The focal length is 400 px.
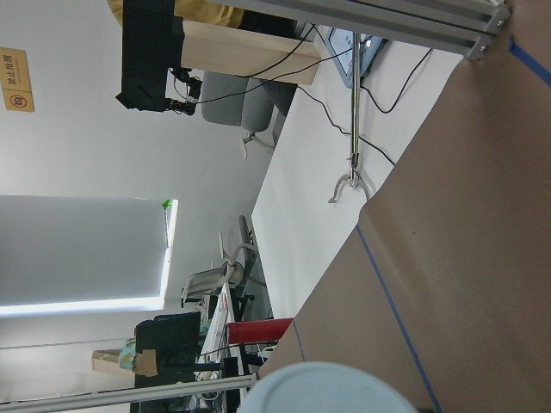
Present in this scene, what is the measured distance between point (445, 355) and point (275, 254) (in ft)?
3.122

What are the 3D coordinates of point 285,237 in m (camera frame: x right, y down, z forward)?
(0.031, 0.114, 1.388)

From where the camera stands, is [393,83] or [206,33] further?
[206,33]

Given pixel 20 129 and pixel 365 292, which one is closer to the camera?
pixel 365 292

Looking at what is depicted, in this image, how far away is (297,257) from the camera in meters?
1.281

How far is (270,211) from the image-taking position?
5.012ft

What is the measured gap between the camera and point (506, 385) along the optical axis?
0.462 meters

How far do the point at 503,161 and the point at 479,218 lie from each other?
7.8 cm

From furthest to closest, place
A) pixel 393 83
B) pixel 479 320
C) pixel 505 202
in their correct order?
pixel 393 83 > pixel 479 320 > pixel 505 202

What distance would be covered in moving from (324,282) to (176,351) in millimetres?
1449

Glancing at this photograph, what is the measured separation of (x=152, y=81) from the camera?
1.111m

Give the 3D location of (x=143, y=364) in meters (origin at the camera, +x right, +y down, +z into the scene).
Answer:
(-0.670, 0.802, 2.001)

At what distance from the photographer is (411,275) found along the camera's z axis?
0.624 m

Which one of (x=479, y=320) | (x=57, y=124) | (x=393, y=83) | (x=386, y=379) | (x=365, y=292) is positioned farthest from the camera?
(x=57, y=124)

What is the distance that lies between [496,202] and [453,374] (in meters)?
0.242

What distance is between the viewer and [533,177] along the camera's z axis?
438 mm

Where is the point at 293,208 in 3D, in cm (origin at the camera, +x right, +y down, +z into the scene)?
(5.5, 1.2, 132.9)

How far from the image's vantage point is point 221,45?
107.7 cm

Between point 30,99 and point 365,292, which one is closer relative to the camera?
point 365,292

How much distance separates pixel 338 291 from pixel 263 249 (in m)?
0.788

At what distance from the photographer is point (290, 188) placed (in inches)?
53.15

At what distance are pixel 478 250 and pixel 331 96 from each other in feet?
2.295

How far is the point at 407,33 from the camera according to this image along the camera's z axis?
0.450 m
